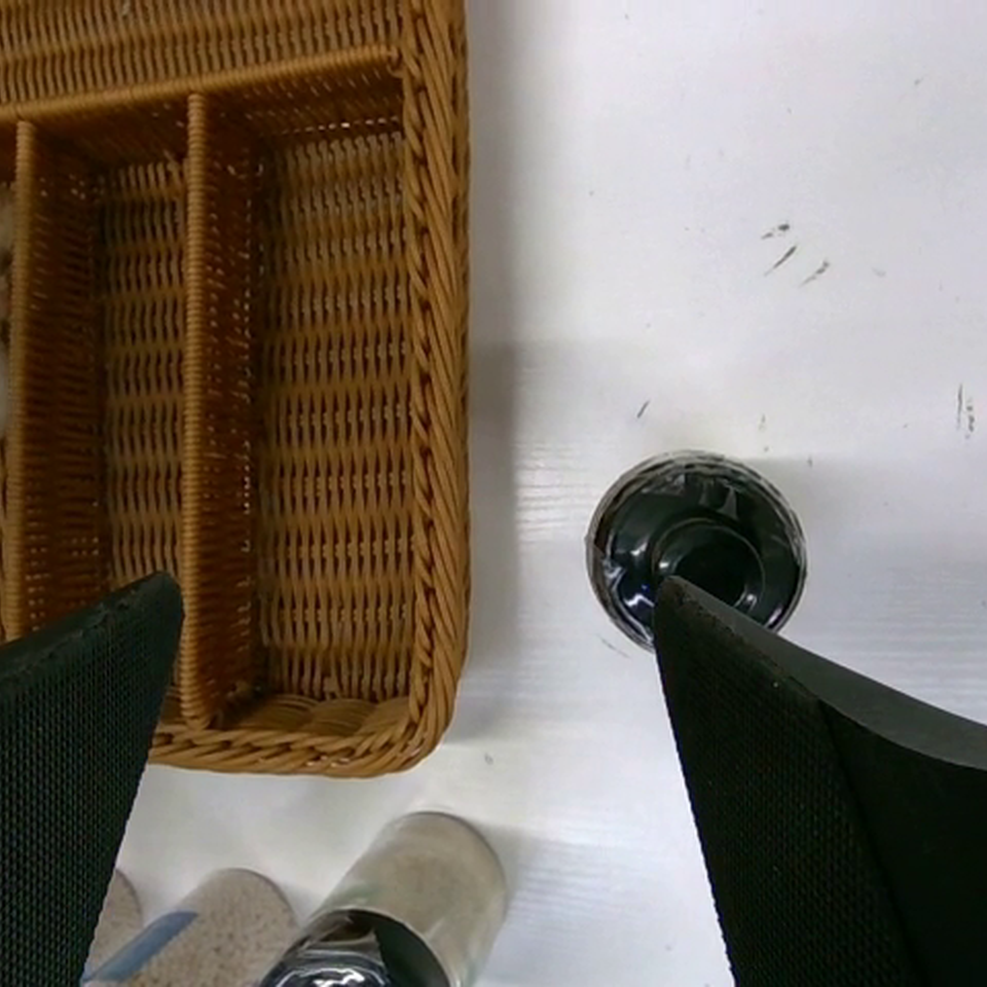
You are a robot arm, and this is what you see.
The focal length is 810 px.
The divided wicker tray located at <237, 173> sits 268 millimetres from the gripper's fingertips.
